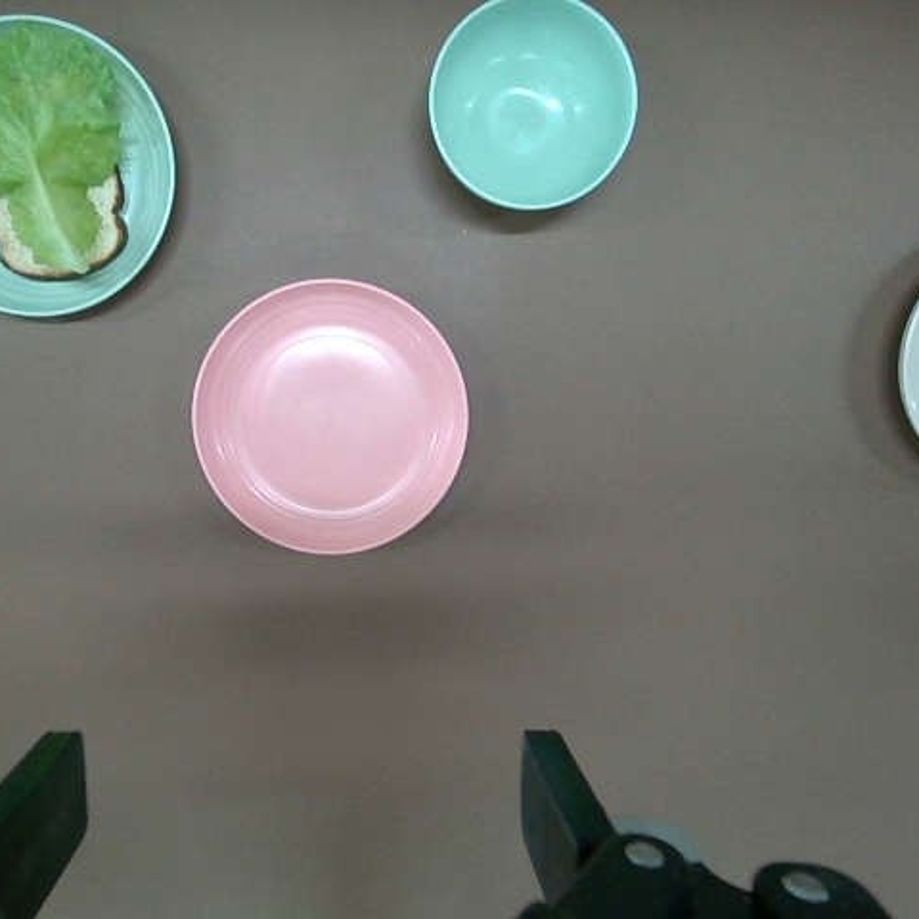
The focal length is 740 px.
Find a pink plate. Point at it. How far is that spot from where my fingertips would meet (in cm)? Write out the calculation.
Where the fingertips would meet: at (306, 748), depth ≈ 16.4 cm
Pink plate: at (330, 414), depth ≈ 55.4 cm
Ahead = object depth - fingertip depth = 55.4 - 16.4 = 39.0 cm
Right of the fingertips ≈ -0.6 cm
Down from the fingertips ≈ -10.2 cm
Distance = sqrt(ahead^2 + right^2 + down^2) = sqrt(39.0^2 + (-0.6)^2 + (-10.2)^2) = 40.3 cm
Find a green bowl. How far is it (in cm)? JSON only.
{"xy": [531, 102], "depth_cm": 52.0}
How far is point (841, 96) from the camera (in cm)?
52.4
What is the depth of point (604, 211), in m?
0.54
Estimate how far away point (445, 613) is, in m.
0.58
